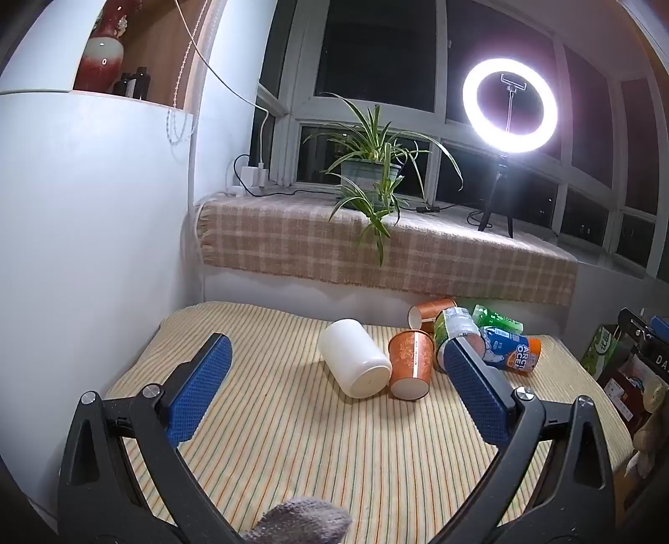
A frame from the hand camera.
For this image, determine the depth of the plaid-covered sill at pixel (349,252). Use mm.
~475 millimetres
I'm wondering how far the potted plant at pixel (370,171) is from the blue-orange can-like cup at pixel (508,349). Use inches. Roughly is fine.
~18 inches
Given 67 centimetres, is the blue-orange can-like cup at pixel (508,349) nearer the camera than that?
Yes
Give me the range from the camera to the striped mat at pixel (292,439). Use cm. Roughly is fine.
~23 centimetres
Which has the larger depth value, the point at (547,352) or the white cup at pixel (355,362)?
The point at (547,352)
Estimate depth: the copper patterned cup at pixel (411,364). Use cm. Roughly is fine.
~30 centimetres
